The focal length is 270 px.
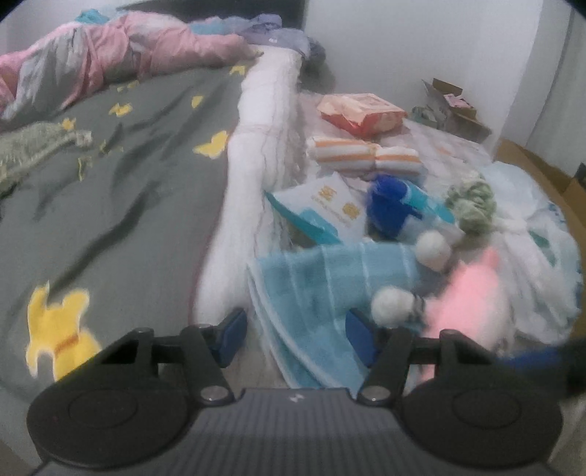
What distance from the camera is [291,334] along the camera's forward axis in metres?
0.157

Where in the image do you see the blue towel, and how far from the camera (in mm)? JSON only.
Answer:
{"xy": [329, 289], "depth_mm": 192}

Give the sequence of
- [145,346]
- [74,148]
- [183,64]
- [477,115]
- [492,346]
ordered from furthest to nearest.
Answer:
[477,115]
[183,64]
[74,148]
[492,346]
[145,346]

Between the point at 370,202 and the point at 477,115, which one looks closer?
the point at 370,202

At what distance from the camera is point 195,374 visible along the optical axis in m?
0.068

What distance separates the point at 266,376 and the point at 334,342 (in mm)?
56

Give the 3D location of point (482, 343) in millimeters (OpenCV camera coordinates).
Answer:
(123, 60, 146)

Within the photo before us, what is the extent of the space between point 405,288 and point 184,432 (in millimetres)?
169

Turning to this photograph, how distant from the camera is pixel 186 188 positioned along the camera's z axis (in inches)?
7.99

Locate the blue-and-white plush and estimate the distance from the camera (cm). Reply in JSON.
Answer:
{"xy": [399, 212], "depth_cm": 20.8}

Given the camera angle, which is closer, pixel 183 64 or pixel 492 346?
pixel 492 346

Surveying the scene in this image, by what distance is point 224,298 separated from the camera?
0.153 meters

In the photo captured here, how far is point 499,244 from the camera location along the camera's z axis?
21.3 cm

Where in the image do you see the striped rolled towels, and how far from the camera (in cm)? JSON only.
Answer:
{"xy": [362, 157], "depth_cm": 27.7}

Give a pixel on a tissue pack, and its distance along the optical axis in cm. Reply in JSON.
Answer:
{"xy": [322, 208], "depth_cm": 25.2}

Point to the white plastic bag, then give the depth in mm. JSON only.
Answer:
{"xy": [530, 252], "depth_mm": 188}

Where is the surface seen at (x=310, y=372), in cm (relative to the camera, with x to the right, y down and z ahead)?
(0.7, 7.0, 15.0)

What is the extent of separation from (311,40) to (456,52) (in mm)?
1074

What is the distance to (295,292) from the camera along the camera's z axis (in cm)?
17.9

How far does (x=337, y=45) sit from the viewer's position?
1439mm

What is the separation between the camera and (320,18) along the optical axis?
4.257ft

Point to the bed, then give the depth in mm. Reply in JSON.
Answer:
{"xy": [121, 204], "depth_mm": 183}

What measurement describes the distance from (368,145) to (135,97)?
53.9 cm
